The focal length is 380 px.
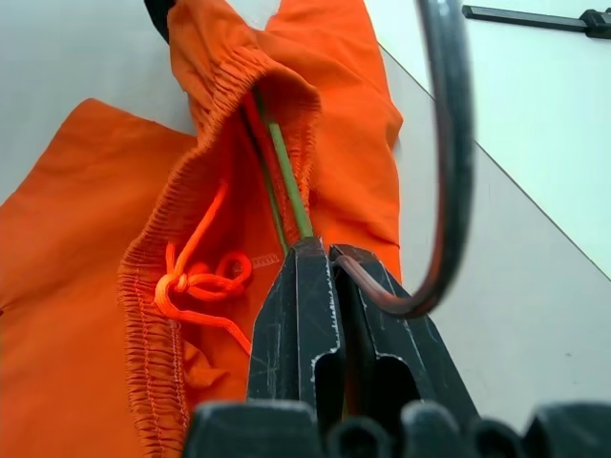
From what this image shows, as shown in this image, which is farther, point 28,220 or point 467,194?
point 28,220

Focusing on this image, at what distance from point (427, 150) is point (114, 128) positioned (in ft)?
0.73

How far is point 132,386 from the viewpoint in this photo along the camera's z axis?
4.93 inches

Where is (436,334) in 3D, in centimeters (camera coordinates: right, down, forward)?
(2.3, 1.9, 6.4)

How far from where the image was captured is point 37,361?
5.74 inches

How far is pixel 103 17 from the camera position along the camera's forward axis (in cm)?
32.1

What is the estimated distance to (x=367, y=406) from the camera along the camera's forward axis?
0.205 feet

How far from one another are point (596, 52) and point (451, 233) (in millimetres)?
525

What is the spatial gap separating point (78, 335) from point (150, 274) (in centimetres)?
4.2

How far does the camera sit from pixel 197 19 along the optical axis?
0.463 feet

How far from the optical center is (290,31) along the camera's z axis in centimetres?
30.4

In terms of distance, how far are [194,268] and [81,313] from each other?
5.6 cm

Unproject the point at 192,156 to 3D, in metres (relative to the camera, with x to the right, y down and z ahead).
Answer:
(-0.037, -0.023, 0.130)

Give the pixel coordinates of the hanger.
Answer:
(286,182)

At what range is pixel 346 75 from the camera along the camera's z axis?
231 millimetres

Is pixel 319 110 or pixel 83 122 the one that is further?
pixel 83 122

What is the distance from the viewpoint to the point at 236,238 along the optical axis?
150mm
